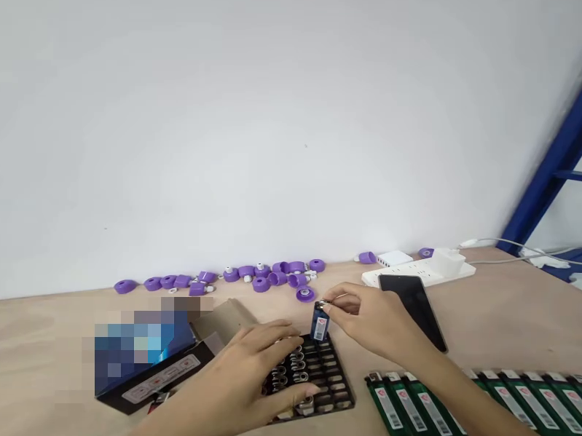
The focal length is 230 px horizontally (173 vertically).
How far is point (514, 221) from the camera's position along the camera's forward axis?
53.6 cm

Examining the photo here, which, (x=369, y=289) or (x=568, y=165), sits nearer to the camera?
(x=369, y=289)

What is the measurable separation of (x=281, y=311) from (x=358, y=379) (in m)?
0.192

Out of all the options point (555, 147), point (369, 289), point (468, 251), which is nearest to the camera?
point (369, 289)

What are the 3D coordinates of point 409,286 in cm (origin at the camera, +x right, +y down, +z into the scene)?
(22.5, 17.2, 41.9)

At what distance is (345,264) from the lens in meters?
0.573

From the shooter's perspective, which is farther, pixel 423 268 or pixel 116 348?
pixel 423 268

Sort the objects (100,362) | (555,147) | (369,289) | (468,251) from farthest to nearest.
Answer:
(468,251), (555,147), (100,362), (369,289)

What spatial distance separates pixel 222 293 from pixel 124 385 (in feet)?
0.803

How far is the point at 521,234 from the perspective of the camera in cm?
53.9

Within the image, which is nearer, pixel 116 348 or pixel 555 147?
pixel 116 348

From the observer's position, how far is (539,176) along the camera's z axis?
0.465m

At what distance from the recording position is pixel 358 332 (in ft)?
0.723

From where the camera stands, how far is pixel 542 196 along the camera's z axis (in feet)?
1.564

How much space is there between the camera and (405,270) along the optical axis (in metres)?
0.481

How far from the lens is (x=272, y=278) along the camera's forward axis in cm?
50.2

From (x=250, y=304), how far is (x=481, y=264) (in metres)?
0.538

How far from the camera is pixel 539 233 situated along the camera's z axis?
606 mm

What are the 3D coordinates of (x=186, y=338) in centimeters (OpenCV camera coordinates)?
(-14.8, 22.7, 30.8)

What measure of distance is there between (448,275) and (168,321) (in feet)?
1.800

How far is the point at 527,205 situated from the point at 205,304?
756mm

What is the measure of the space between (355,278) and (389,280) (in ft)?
0.334

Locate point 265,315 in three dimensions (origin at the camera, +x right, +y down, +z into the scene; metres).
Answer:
(-0.050, 0.255, 0.432)
